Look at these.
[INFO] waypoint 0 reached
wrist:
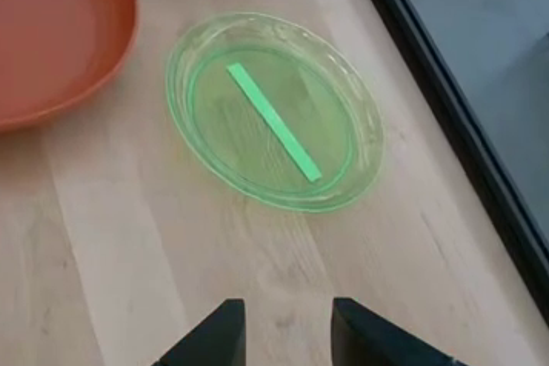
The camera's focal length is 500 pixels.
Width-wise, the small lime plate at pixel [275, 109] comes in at 0.162 m.
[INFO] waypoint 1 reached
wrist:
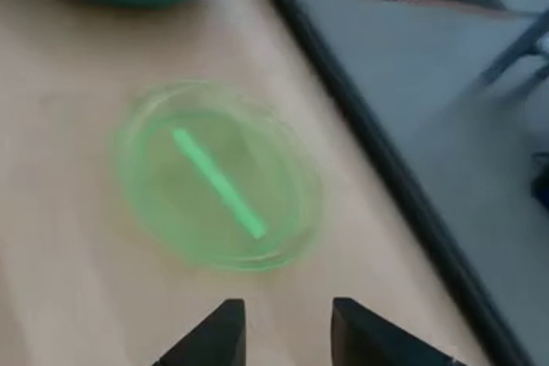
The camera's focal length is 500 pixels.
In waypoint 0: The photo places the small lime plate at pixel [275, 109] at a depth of 0.341 m.
